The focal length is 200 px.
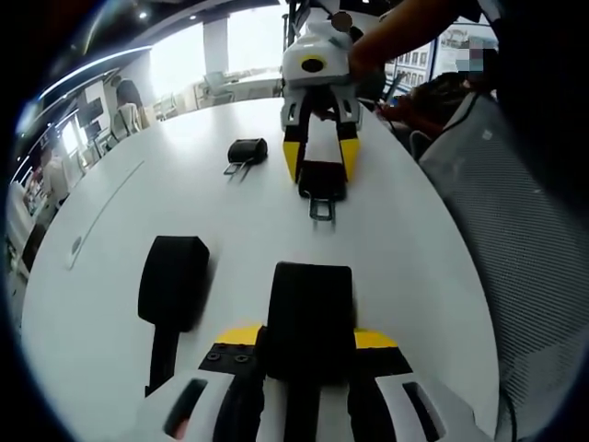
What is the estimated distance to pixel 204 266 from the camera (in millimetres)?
144

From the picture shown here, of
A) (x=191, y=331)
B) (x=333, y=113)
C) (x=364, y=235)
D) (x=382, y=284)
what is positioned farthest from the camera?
(x=333, y=113)

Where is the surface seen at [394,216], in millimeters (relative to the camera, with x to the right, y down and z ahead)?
(96, -20, 189)

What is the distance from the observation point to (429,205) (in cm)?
20.3

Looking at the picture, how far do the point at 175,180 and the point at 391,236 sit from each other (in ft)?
0.967

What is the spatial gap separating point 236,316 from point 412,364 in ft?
0.439

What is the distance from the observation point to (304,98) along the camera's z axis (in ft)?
0.652

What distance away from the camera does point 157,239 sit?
5.12 inches

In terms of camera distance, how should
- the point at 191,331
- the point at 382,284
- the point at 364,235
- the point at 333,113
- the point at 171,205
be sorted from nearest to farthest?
the point at 191,331, the point at 382,284, the point at 364,235, the point at 171,205, the point at 333,113

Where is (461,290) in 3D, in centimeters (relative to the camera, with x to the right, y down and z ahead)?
(14.9, 5.2, 13.3)

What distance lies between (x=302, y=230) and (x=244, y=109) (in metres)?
0.506

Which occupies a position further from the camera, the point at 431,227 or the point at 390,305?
the point at 431,227

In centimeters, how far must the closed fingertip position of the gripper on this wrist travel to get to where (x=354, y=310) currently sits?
3.7

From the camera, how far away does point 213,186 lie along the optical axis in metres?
0.220

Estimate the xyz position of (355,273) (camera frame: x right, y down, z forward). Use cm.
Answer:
(4.2, 3.1, 14.9)

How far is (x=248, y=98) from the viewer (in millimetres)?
1753

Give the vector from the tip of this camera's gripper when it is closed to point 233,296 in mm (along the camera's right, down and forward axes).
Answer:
(-56, -13, 20)

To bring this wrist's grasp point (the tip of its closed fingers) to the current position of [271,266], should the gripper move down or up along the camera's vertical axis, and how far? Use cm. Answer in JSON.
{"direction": "up", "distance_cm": 3.4}

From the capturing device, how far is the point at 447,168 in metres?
0.219

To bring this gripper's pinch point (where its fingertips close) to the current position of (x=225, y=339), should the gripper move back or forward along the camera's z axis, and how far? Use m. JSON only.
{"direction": "back", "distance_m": 0.034}

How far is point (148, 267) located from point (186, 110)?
448.5 centimetres

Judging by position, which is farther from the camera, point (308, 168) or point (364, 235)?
point (308, 168)

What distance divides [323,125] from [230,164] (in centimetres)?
21.4

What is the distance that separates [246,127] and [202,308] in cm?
36.5

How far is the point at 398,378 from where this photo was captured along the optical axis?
0.171ft

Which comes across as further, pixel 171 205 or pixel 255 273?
pixel 171 205

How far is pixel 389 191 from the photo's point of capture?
21.5 centimetres
